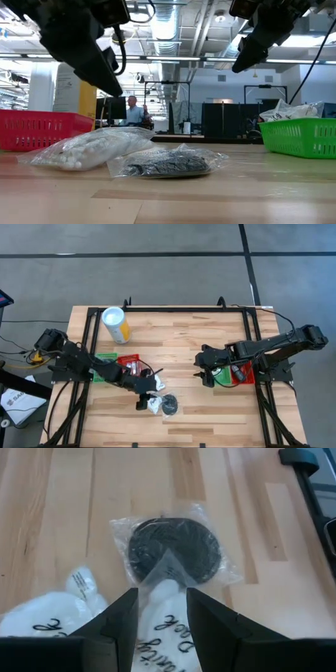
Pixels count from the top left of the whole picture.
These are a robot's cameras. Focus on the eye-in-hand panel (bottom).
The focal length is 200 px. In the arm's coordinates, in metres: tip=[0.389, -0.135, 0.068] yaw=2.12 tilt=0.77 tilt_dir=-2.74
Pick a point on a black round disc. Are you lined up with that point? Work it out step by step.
Black round disc: at (173, 551)
Going straight down, the gripper lands at: (151, 612)
Error right in the picture ≈ 0.025 m
Error up in the picture ≈ 0.061 m
Picture right, in the arm's axes = (cos(yaw), sin(yaw)) = (cos(2.12), sin(2.12)) = (-0.522, 0.853)
Picture up, in the arm's axes = (-sin(yaw), cos(yaw)) = (-0.853, -0.522)
Move = error right × picture right + error up × picture up = 0.025 × (-0.522, 0.853) + 0.061 × (-0.853, -0.522) = (-0.065, -0.011) m
New position = tip + move = (0.389, -0.135) + (-0.065, -0.011) = (0.324, -0.146) m
Distance to move = √((-0.065)² + (-0.011)²) = 0.066 m
Lined up (within 0.02 m)? 0.066 ≥ 0.02, so no
